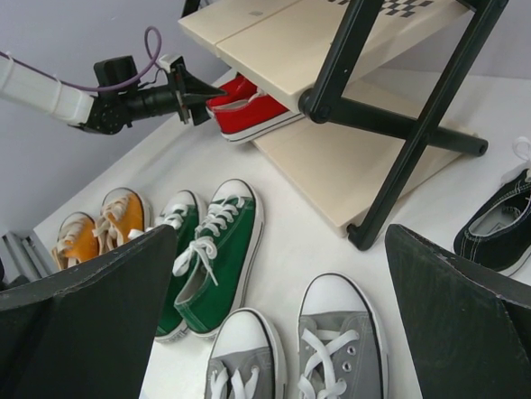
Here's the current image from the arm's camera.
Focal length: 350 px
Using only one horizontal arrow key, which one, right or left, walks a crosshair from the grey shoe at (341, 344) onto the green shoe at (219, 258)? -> left
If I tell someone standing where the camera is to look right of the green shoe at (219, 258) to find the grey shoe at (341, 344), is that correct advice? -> yes
